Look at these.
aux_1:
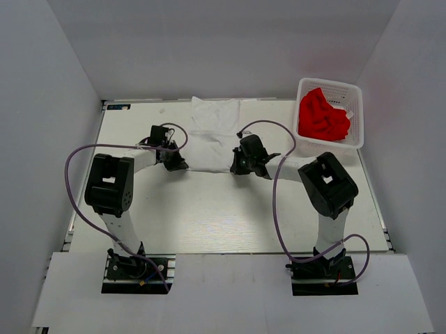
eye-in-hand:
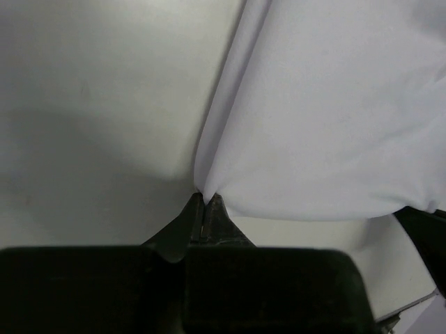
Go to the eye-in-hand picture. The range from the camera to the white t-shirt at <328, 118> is 163 mm.
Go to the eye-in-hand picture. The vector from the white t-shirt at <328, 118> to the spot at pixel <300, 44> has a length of 51 mm.
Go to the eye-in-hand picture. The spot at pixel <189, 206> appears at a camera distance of 120 mm.
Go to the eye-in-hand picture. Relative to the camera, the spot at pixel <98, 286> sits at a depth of 32 mm.
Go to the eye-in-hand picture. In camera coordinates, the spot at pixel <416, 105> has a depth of 190 mm.
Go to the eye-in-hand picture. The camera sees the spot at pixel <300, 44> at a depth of 131 mm.
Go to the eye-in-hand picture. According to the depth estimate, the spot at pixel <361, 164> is 198 mm from the camera.
